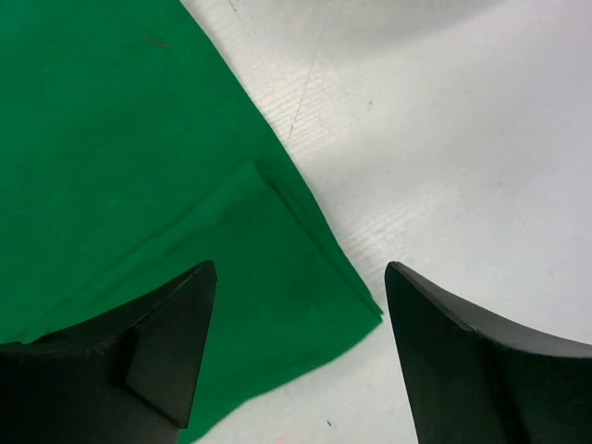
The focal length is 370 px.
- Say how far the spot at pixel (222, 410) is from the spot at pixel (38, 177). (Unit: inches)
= 7.1
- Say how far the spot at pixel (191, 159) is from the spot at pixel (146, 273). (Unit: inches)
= 2.9
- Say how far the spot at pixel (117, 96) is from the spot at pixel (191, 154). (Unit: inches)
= 2.0
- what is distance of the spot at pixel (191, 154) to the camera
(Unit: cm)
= 21.0
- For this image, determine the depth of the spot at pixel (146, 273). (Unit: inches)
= 8.6
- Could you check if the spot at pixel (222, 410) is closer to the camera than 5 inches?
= no
